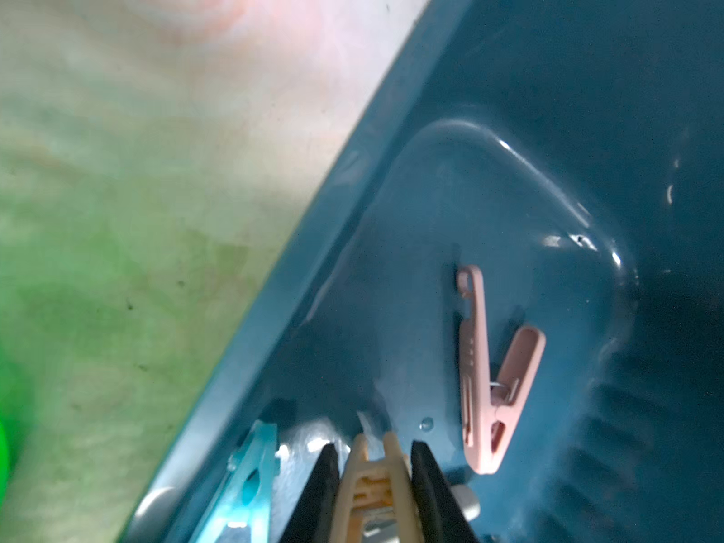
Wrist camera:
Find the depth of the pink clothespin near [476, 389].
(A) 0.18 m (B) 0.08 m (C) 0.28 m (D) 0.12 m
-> D
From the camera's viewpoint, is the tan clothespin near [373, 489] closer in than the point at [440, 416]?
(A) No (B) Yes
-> B
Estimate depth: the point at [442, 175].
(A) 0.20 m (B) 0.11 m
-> B
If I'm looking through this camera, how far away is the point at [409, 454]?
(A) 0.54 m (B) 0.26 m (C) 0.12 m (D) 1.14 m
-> C
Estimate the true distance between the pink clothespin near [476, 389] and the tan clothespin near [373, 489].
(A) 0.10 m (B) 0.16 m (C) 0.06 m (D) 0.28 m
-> C
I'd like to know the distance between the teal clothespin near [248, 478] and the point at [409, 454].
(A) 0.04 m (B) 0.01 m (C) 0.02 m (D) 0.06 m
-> D
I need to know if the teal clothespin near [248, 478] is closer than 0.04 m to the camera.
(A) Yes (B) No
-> B
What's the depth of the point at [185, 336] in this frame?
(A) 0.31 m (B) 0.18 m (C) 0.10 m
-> C
